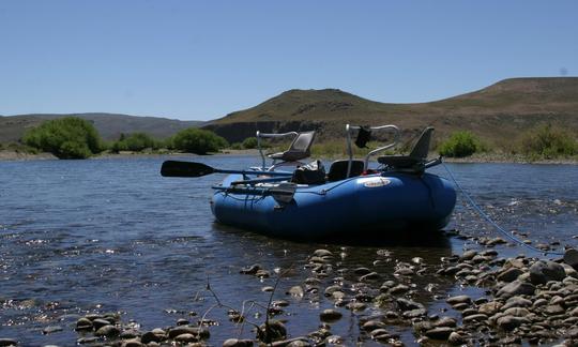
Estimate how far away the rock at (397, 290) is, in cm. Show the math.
Endpoints: (389, 293), (408, 286)
Actual size: about 25.0 cm
Apparent size = sqrt((408 - 389)^2 + (293 - 286)^2) = 20 px
Focal length: about 720 px
Distance = focal length * actual size / apparent size = 720 * 25.0 / 20 = 900.0 cm
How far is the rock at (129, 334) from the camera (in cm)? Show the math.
Endpoints: (119, 335), (138, 332)
Actual size: about 20.1 cm
Apparent size = sqrt((138 - 119)^2 + (335 - 332)^2) = 19 px
Distance = focal length * actual size / apparent size = 720 * 20.1 / 19 = 761.7 cm
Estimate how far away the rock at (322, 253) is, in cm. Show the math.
Endpoints: (312, 253), (332, 253)
Actual size: about 31.4 cm
Apparent size = 332 - 312 = 20 px
Distance = focal length * actual size / apparent size = 720 * 31.4 / 20 = 1130.4 cm
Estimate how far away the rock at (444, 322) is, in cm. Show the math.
Endpoints: (434, 321), (456, 323)
Actual size: about 22.5 cm
Apparent size = sqrt((456 - 434)^2 + (323 - 321)^2) = 22 px
Distance = focal length * actual size / apparent size = 720 * 22.5 / 22 = 736.4 cm
